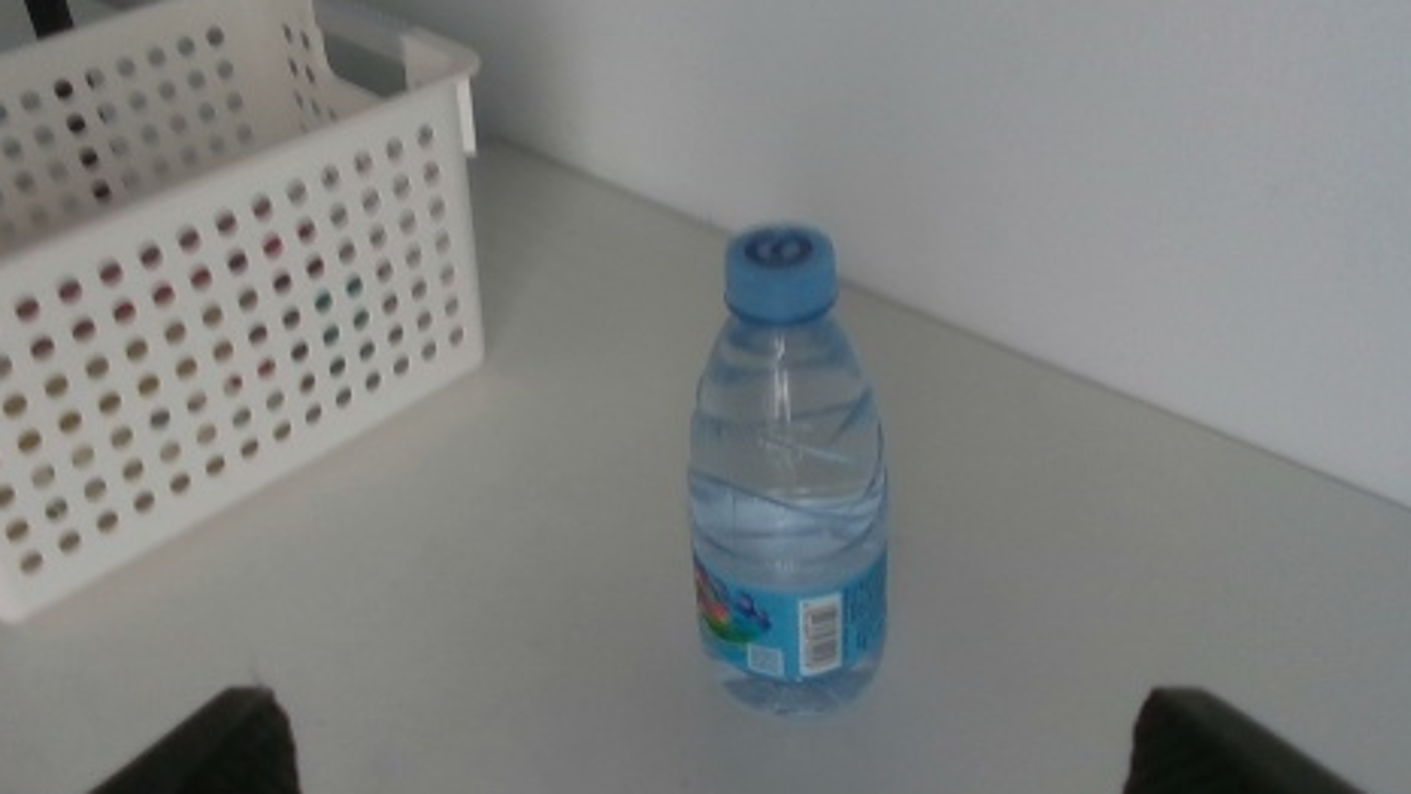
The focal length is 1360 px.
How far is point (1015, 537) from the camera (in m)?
0.536
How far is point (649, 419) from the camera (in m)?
0.616
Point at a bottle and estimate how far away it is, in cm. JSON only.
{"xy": [788, 474], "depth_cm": 40.6}
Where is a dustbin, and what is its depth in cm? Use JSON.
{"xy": [131, 292], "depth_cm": 49.2}
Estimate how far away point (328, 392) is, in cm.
57.9
